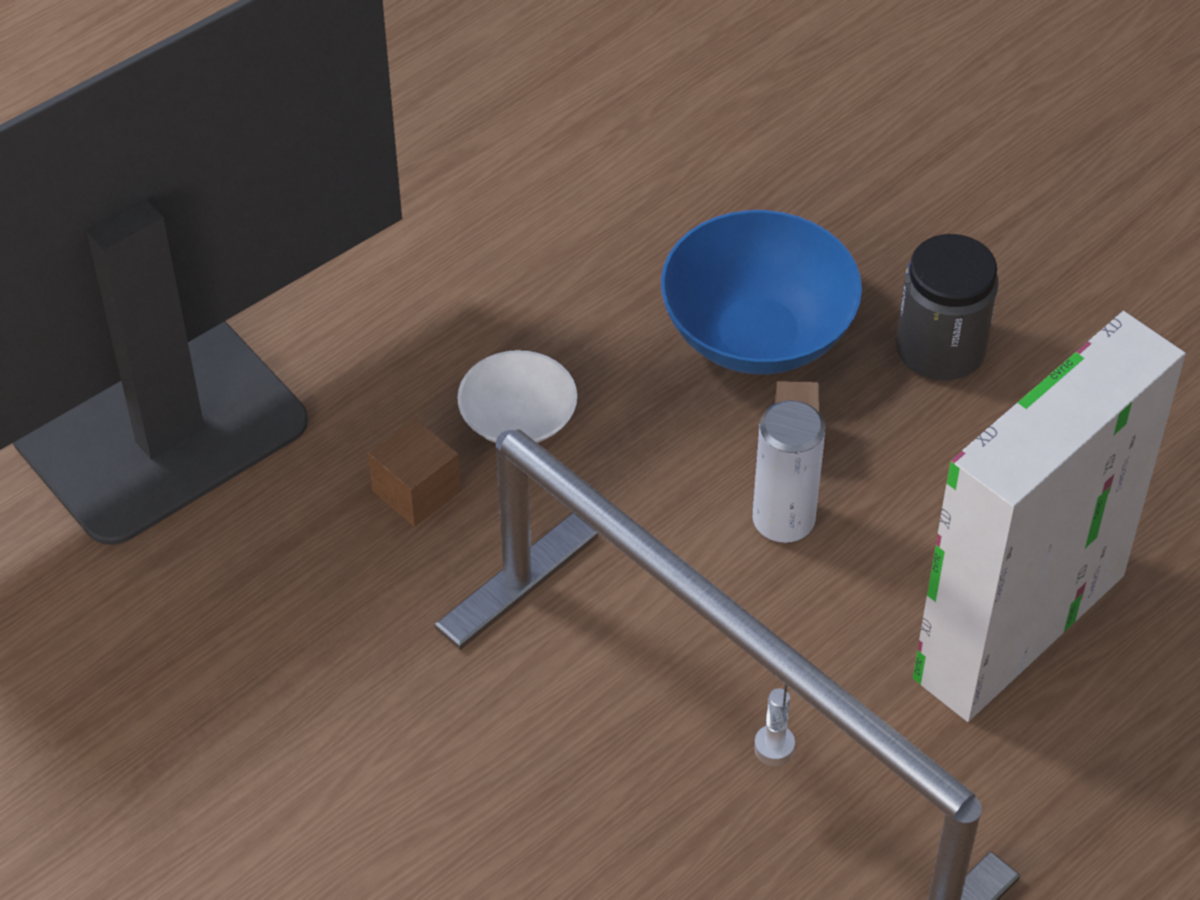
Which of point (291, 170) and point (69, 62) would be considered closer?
point (291, 170)

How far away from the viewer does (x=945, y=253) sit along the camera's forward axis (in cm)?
225.5

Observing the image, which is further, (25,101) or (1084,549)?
(25,101)

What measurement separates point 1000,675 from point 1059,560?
0.120 m

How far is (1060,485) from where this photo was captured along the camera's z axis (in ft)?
6.299

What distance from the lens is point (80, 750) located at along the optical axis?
2.088 m

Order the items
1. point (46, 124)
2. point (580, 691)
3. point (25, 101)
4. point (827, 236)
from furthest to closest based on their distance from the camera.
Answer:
point (25, 101) → point (827, 236) → point (580, 691) → point (46, 124)

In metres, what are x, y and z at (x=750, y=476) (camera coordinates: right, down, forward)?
(0.129, 0.023, 2.253)

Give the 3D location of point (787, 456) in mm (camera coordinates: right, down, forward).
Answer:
(151, 5, 2110)

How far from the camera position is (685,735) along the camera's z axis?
209.6cm

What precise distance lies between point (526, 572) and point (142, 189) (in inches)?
17.25

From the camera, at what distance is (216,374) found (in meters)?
2.309

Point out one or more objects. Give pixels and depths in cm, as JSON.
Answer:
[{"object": "box", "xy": [1044, 513], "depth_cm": 193.1}, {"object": "bowl", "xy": [760, 290], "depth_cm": 237.3}]

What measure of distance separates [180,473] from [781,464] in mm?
520

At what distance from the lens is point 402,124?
98.74 inches

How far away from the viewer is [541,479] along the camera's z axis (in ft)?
6.573

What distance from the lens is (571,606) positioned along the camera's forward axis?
2.172 meters

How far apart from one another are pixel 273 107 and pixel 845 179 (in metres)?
0.612
